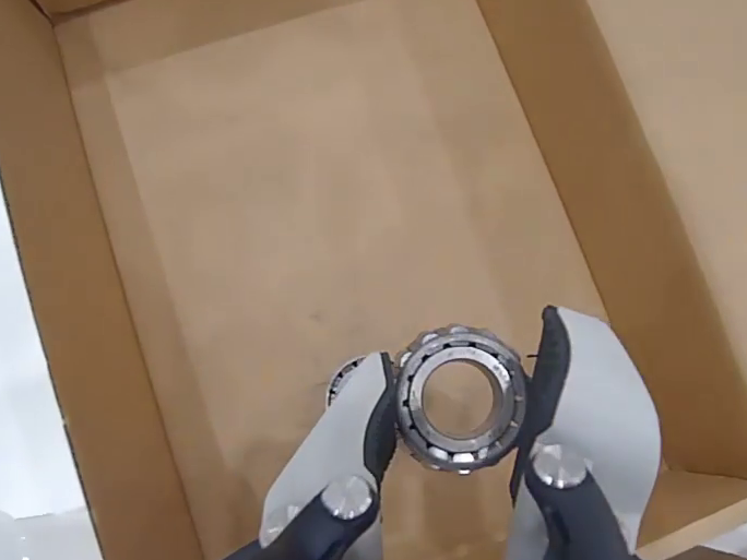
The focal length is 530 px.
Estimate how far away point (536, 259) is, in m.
0.23
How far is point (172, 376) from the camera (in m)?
0.22
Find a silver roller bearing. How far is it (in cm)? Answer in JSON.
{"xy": [450, 345], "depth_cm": 11.9}
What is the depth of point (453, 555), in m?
0.21
